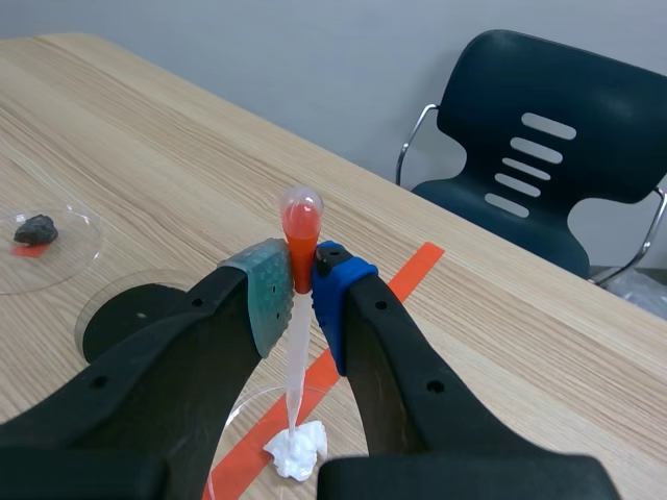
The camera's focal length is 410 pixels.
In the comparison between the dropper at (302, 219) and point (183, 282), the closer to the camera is the dropper at (302, 219).
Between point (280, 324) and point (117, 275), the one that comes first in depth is point (280, 324).
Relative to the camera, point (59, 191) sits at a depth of 14.3 inches.
